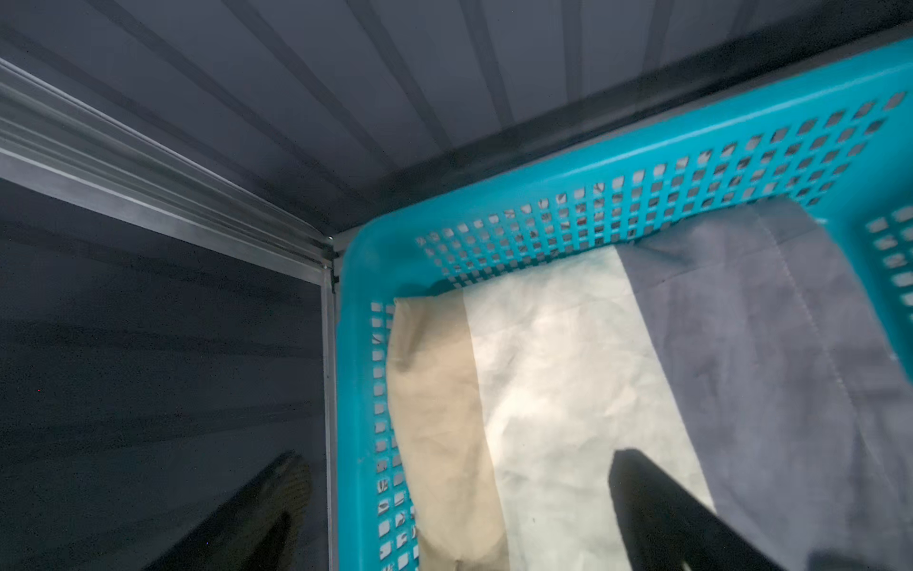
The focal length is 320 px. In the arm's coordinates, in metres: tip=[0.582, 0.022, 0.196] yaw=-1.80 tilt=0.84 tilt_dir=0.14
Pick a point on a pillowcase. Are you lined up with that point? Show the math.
Pillowcase: pixel (533, 375)
Going straight down, the gripper lands at: (525, 425)
Error right in the image ≈ 0.007 m
Error up in the image ≈ 0.028 m
Image right, in the arm's axes = (cos(yaw), sin(yaw)) = (cos(-1.80), sin(-1.80)) = (-0.227, -0.974)
Image up, in the arm's axes = (-sin(yaw), cos(yaw)) = (0.974, -0.227)
Move = error right × image right + error up × image up = 0.007 × (-0.227, -0.974) + 0.028 × (0.974, -0.227) = (0.026, -0.013) m
Goal = tip + move = (0.582, 0.022) + (0.026, -0.013) = (0.608, 0.009) m
Length of the move = √(0.026² + (-0.013)²) = 0.029 m
Lined up (within 0.02 m)? 0.029 ≥ 0.02, so no
